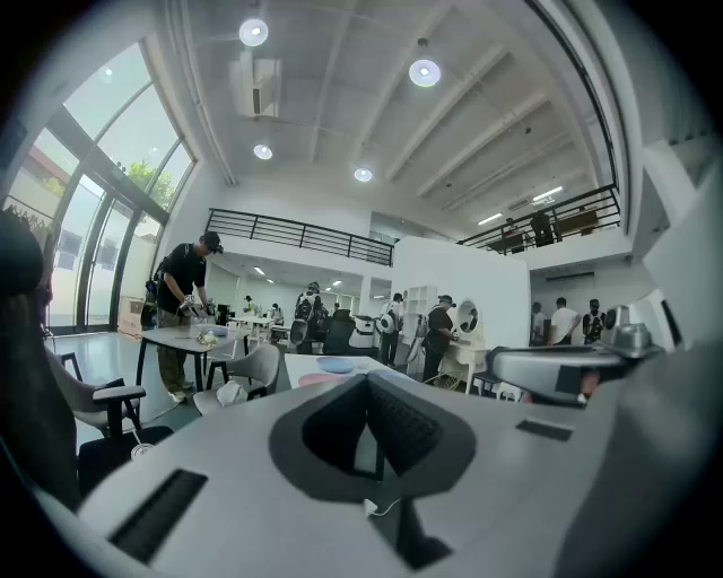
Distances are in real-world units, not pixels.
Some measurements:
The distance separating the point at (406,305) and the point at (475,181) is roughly 539 cm.
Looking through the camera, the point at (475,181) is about 489 cm away.
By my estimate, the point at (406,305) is 411 cm from the camera.
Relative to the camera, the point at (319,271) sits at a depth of 537 cm.
